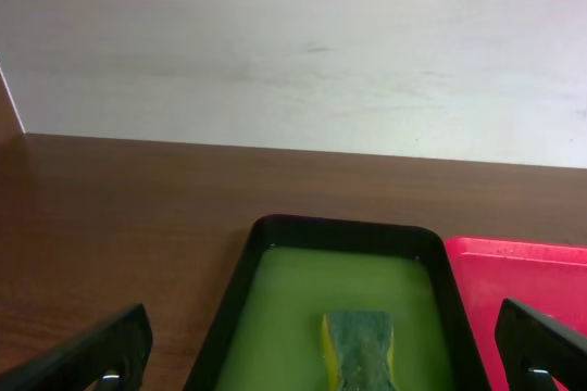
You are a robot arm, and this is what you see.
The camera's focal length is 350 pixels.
the sponge relative to gripper (cm):
2.4 right, 13.1 down, 11.9 forward
